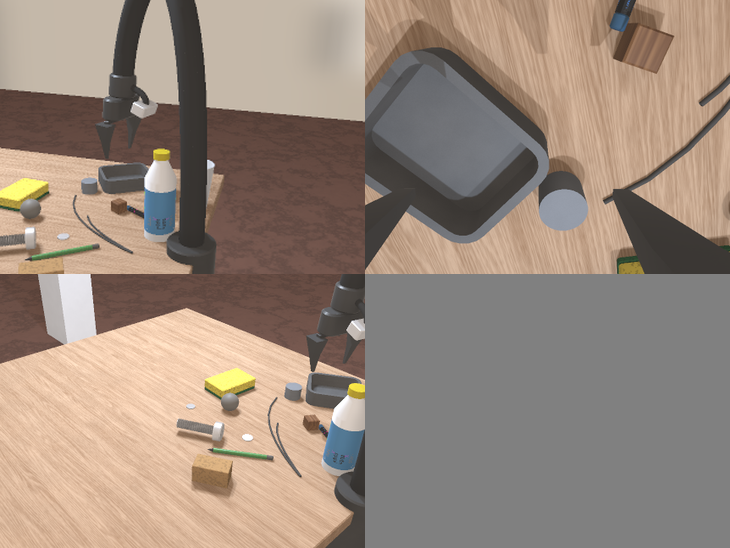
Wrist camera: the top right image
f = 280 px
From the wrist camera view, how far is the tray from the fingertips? About 0.114 m straight-line.
